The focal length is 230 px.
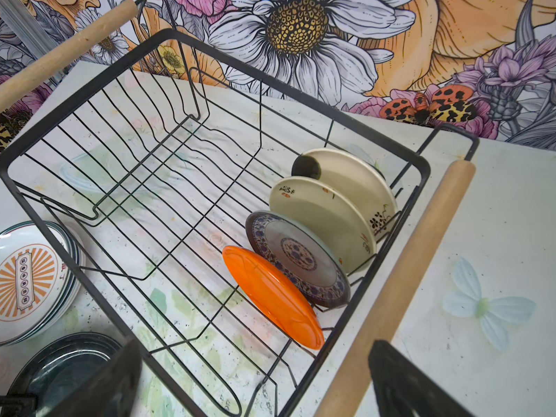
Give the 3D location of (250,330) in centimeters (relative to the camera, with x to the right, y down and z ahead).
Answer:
(-4.2, 16.5, 32.6)

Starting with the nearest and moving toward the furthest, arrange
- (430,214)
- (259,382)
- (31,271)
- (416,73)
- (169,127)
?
(430,214) < (259,382) < (31,271) < (416,73) < (169,127)

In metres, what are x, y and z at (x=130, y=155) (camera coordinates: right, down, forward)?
(-0.303, -0.101, 0.454)

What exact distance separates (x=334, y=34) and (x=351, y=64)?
0.057 m

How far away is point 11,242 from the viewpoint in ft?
1.133

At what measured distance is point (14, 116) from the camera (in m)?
0.532

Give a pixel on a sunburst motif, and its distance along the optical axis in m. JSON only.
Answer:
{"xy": [15, 285], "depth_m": 0.320}

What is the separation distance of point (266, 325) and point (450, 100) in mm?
475

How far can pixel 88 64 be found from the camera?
583 millimetres

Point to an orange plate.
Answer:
[272,300]

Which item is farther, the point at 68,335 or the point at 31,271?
the point at 31,271

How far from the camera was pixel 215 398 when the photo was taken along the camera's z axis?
294 mm

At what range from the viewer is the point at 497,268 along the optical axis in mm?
372

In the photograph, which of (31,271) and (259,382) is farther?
(31,271)

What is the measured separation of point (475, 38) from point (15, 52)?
918 mm

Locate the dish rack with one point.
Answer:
(73,104)

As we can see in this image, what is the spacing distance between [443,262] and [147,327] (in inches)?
17.88

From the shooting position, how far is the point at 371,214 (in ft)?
0.941

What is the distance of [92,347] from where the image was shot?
0.303 metres

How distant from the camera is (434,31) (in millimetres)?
371
